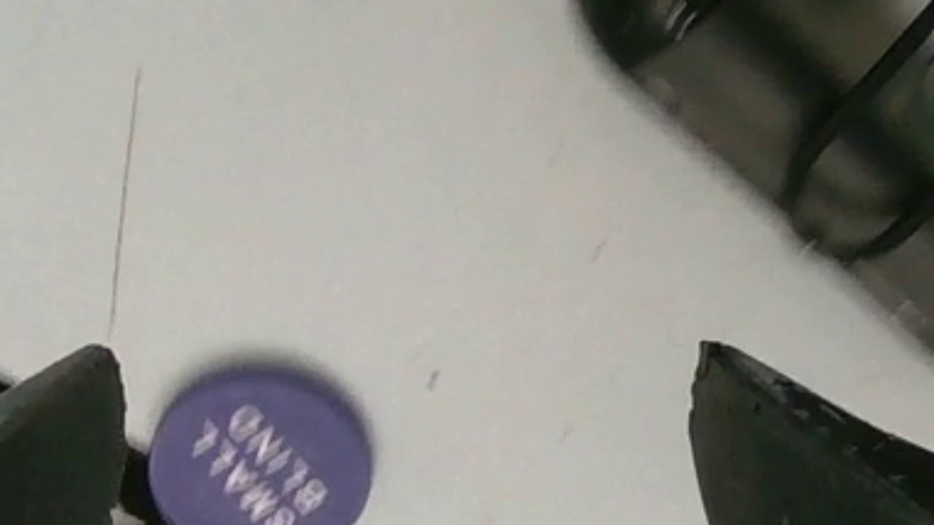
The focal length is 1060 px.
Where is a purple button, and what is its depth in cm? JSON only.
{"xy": [261, 455], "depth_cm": 22.6}
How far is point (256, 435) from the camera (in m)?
0.224
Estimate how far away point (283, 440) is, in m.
0.224
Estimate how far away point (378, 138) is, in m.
0.202
